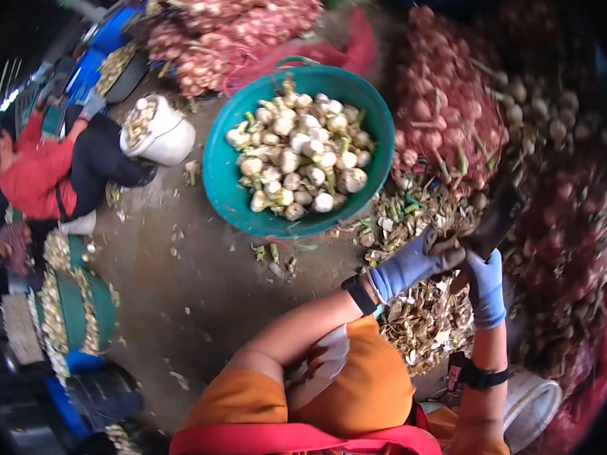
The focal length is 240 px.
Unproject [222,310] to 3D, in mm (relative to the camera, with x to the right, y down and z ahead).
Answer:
(-288, 298, 764)

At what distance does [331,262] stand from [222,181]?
0.41 meters

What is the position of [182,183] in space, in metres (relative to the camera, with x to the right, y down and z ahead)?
(-0.501, -0.186, 0.877)

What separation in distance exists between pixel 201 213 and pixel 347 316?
2.314ft

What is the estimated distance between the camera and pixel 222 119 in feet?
2.19

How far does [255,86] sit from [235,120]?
13.1 cm

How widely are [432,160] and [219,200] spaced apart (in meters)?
0.59

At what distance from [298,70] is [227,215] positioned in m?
0.49

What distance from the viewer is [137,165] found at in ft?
2.75

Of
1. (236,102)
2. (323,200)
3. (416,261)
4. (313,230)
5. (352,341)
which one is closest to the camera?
(352,341)

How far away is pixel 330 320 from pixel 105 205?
1463mm

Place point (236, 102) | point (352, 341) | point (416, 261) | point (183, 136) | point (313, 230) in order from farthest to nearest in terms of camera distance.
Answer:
1. point (183, 136)
2. point (236, 102)
3. point (313, 230)
4. point (416, 261)
5. point (352, 341)

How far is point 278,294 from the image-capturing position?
2.365 feet

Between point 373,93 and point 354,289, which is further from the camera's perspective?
point 373,93

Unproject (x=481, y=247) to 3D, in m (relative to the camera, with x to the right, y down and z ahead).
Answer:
(0.262, 0.028, 0.272)

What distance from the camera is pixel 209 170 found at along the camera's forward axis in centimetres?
66.3

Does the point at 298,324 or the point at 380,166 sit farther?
the point at 380,166

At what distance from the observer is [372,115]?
56.9 centimetres

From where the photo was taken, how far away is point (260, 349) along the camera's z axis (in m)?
0.29

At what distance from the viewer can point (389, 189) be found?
646 mm

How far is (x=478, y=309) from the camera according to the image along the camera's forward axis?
0.869 feet

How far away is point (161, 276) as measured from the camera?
33.83 inches
